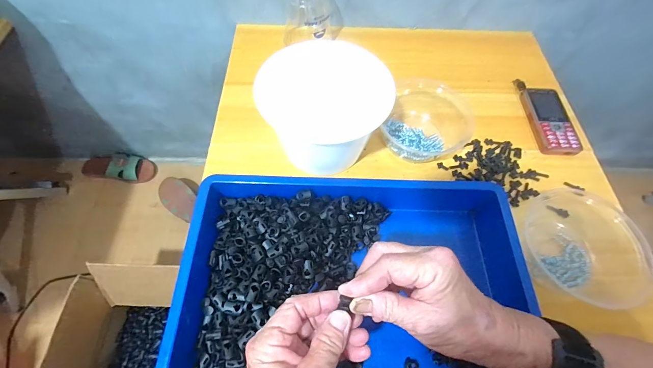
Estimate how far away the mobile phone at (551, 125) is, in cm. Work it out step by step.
Opposite edges: (537, 88), (564, 154)
True size across the line of sight ~ 11.7 cm
Size in pixels = sqrt((564 - 537)**2 + (154 - 88)**2) = 71 px
Focal length ~ 300 px
Distance = focal length * true size / size in pixels = 300 * 11.7 / 71 = 49.4 cm
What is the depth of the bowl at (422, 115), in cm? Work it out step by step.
Opposite edges: (380, 127), (474, 127)
True size across the line of sight ~ 14.6 cm
Size in pixels = 474 - 380 = 94 px
Distance = focal length * true size / size in pixels = 300 * 14.6 / 94 = 46.6 cm
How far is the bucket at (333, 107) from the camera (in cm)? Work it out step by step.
Opposite edges: (253, 94), (396, 94)
True size across the line of sight ~ 20.1 cm
Size in pixels = 396 - 253 = 143 px
Distance = focal length * true size / size in pixels = 300 * 20.1 / 143 = 42.2 cm
